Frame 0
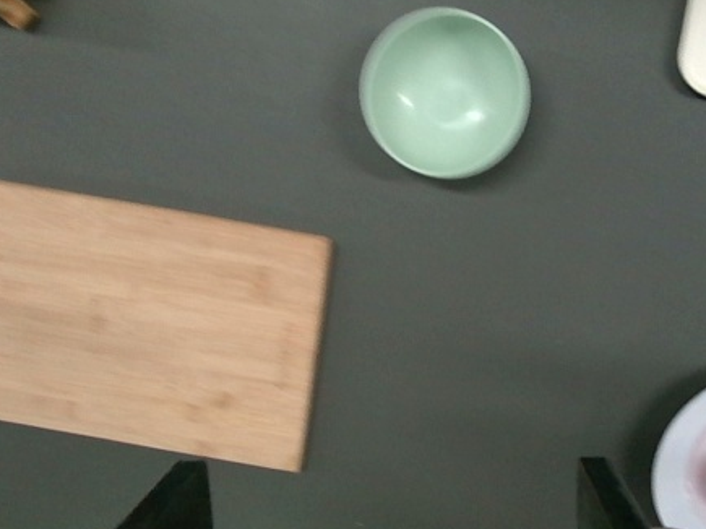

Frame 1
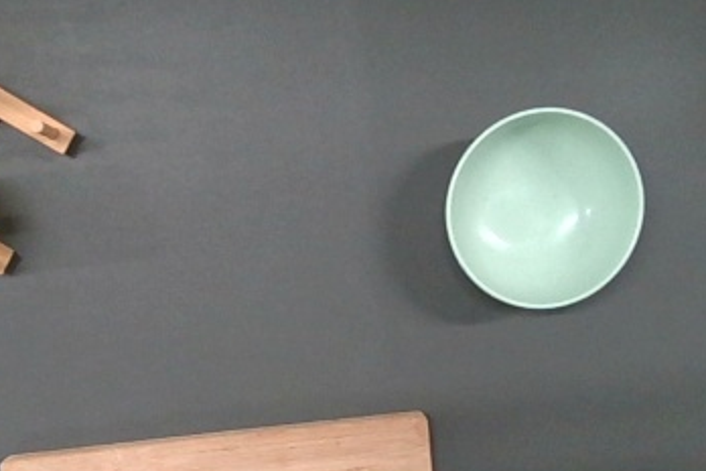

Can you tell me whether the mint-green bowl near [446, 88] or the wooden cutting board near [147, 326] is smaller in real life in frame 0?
The mint-green bowl
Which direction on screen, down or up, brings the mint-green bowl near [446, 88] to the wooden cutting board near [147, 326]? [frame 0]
Down
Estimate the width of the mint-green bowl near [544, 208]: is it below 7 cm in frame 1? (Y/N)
N
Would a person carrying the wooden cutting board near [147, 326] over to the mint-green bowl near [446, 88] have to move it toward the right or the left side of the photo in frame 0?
Right
